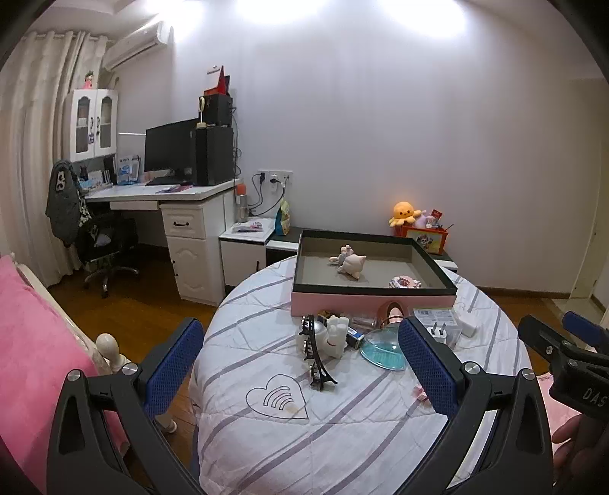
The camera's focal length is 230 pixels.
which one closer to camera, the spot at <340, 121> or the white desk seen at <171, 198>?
The white desk seen at <171, 198>.
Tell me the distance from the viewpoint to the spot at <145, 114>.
Approx. 1496 millimeters.
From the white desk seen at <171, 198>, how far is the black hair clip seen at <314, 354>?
Approx. 1221 millimeters.
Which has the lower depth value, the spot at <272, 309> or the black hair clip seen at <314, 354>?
The black hair clip seen at <314, 354>.
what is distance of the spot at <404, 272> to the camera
Approx. 489 millimeters.
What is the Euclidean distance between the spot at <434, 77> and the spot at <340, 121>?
Approx. 784 millimeters.
